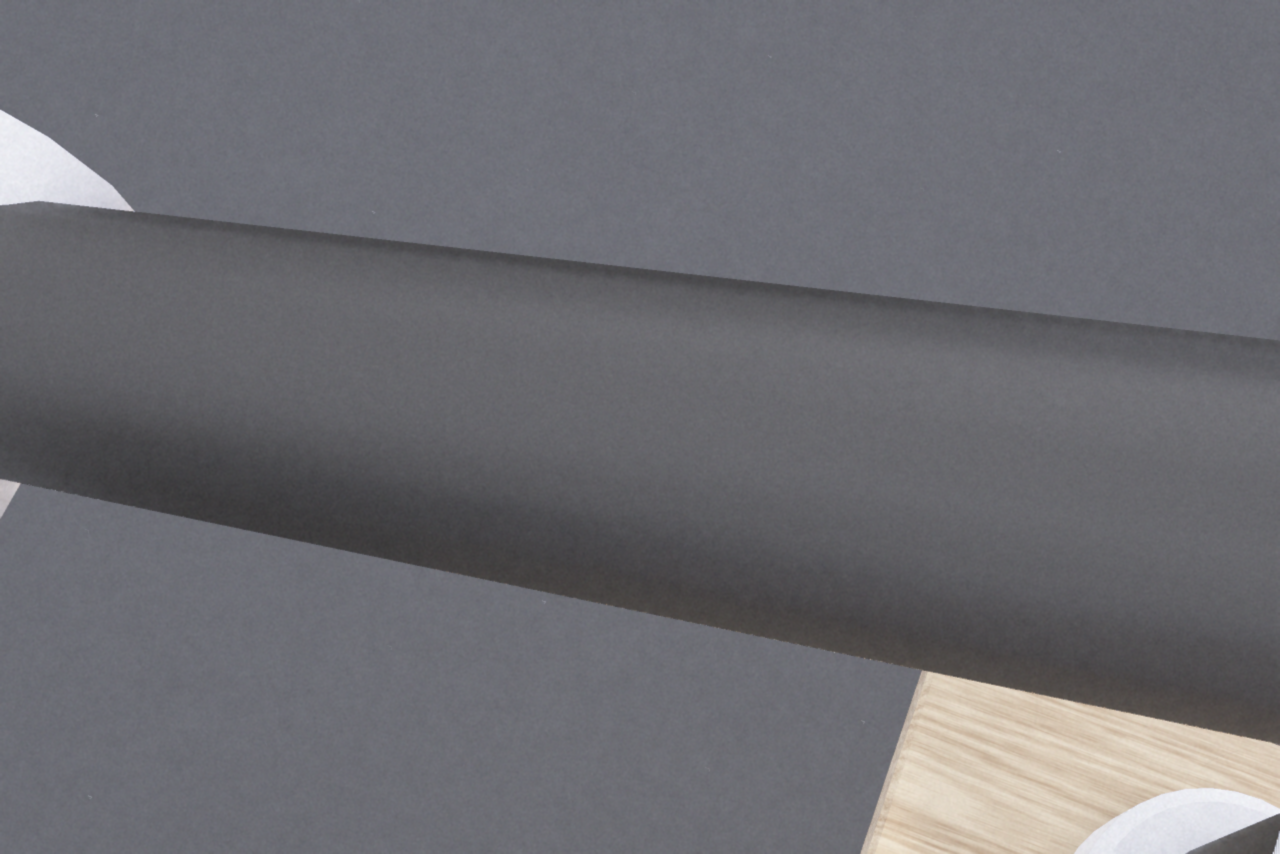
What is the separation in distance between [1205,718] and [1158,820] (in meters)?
0.290

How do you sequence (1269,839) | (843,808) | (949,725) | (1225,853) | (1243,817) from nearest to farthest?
(1269,839), (1225,853), (1243,817), (949,725), (843,808)

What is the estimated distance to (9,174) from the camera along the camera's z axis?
0.276 metres

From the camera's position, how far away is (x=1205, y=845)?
44.1 cm

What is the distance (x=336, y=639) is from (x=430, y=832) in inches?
5.45

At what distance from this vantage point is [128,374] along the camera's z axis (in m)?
0.244

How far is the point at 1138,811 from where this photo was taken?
0.466 metres

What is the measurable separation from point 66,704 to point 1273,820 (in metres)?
0.907

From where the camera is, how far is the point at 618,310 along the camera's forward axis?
21.9 centimetres

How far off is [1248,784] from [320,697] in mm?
738

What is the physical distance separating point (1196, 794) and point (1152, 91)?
90.8cm

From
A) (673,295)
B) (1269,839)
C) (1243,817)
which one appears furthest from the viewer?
(1243,817)

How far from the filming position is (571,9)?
1.307m

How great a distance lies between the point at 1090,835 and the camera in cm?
49.2

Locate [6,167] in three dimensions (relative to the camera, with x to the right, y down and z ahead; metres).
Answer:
(-0.098, -0.040, 0.276)

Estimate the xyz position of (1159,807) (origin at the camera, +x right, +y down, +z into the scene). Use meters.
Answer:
(0.136, 0.099, 0.465)

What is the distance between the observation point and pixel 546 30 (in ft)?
4.268

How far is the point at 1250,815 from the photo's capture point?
46.3 centimetres

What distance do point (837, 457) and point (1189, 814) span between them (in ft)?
1.008

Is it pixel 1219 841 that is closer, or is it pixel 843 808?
pixel 1219 841

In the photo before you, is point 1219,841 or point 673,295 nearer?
point 673,295

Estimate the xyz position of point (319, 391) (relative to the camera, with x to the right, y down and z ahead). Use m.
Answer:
(-0.041, -0.005, 0.229)

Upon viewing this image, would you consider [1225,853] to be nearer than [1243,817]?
Yes
